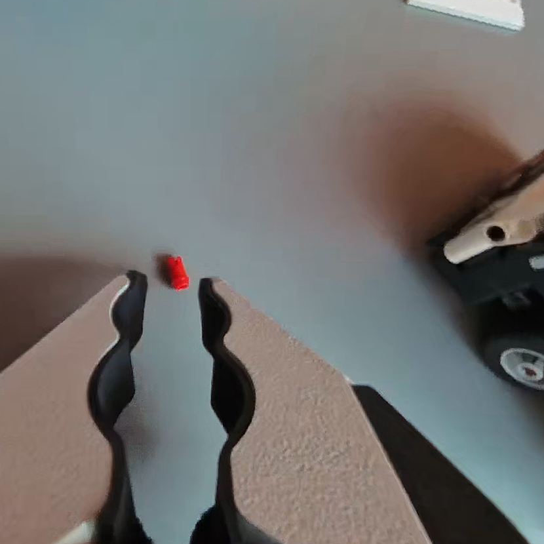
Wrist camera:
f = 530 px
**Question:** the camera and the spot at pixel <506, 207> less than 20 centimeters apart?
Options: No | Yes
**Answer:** Yes

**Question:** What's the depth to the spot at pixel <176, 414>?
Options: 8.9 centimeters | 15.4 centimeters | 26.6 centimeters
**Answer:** 15.4 centimeters

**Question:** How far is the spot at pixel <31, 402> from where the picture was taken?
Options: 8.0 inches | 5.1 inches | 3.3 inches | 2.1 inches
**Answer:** 3.3 inches

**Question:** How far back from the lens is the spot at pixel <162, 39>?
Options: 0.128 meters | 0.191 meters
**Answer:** 0.191 meters

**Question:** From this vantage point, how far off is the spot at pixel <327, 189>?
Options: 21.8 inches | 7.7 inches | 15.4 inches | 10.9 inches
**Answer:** 7.7 inches

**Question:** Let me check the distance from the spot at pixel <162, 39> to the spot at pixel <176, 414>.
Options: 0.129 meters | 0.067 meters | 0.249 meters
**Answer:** 0.129 meters

